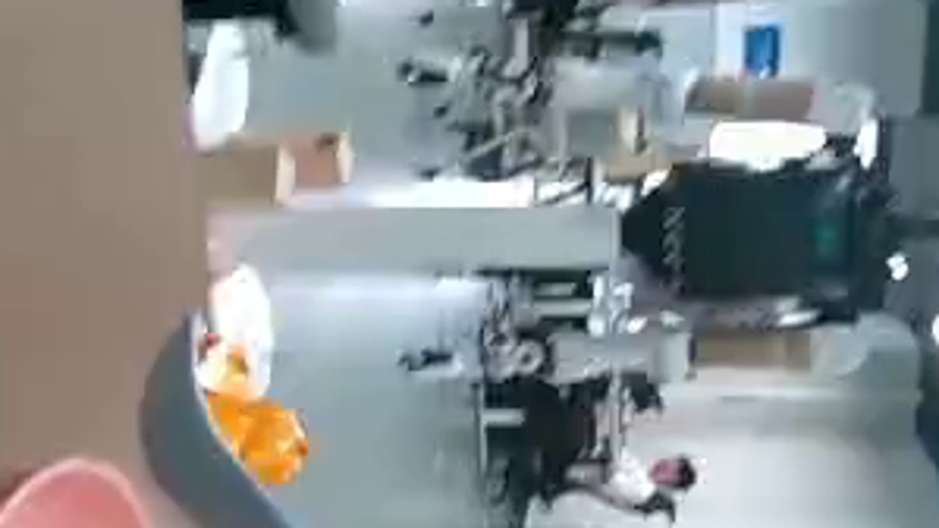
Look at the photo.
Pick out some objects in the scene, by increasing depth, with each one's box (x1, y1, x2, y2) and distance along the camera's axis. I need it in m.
- cardboard box: [201, 141, 295, 207], 2.126 m
- cardboard box: [694, 330, 817, 371], 2.209 m
- cardboard box: [283, 132, 352, 192], 2.366 m

